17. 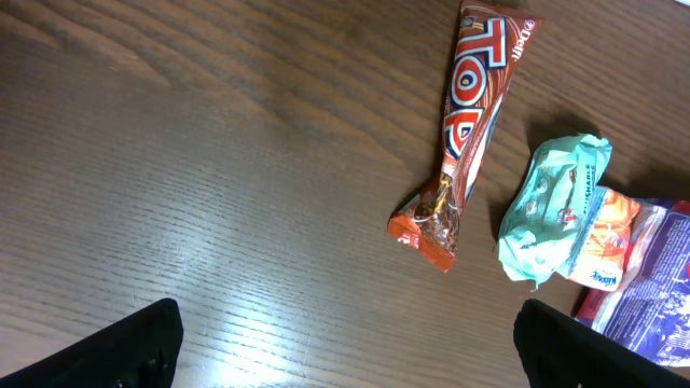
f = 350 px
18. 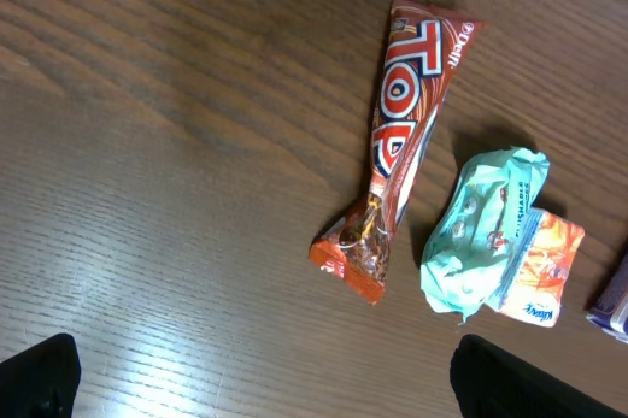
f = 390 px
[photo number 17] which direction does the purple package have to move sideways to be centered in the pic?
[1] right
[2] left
2

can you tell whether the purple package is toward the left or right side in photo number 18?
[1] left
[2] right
2

